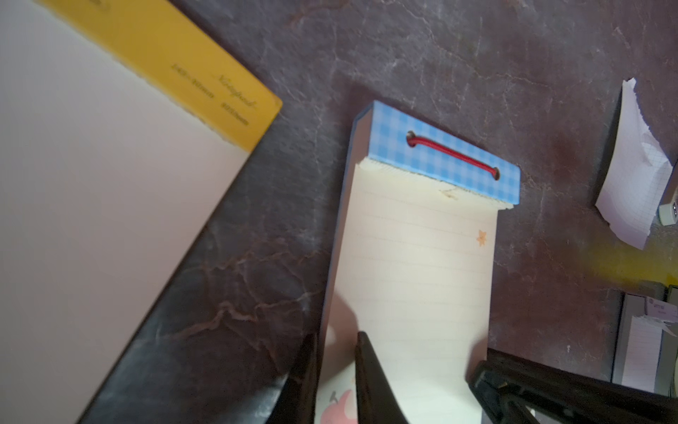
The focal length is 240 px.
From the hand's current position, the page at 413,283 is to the right.
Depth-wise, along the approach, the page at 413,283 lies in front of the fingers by 1.7 cm.
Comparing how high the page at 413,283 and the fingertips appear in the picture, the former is higher.
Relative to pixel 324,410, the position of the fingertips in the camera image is higher.
